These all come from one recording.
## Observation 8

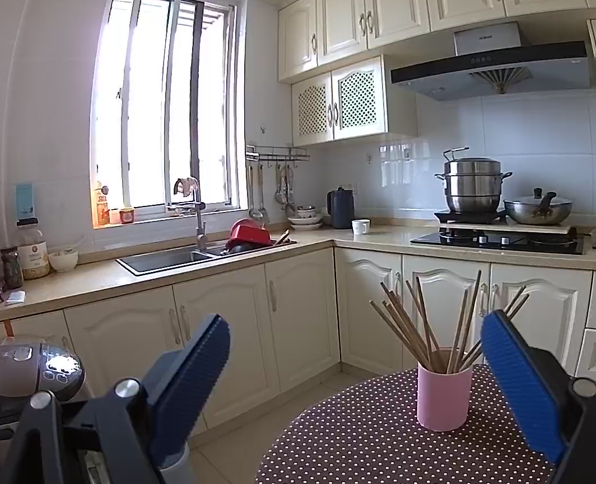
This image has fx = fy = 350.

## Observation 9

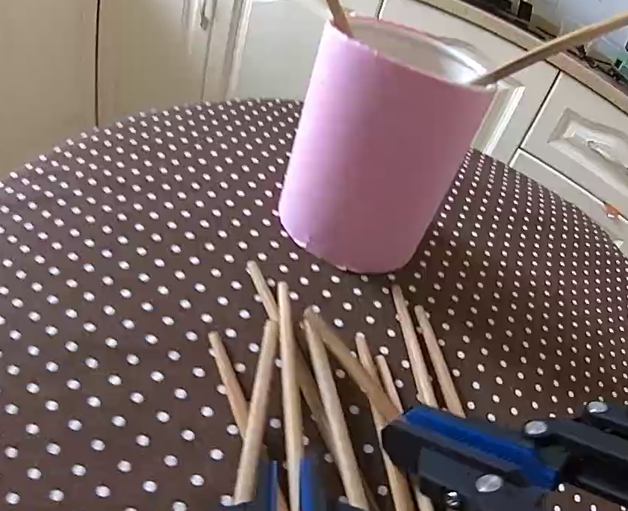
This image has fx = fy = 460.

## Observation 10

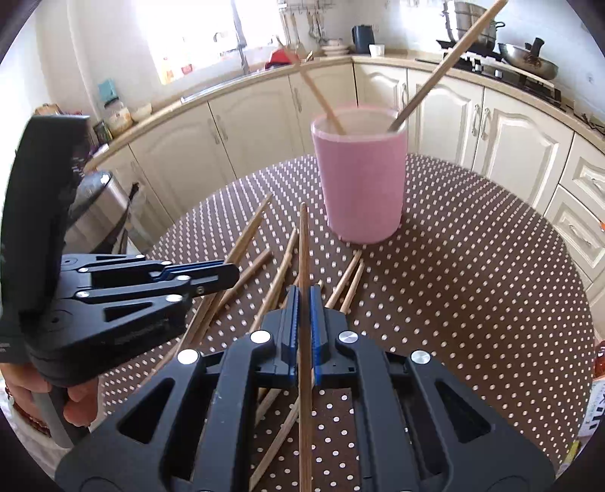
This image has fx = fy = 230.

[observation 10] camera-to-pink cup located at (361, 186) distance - 20.5 cm
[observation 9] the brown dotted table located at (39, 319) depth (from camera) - 19.2 cm
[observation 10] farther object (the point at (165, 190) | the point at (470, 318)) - The point at (165, 190)
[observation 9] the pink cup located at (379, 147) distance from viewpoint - 21.5 cm
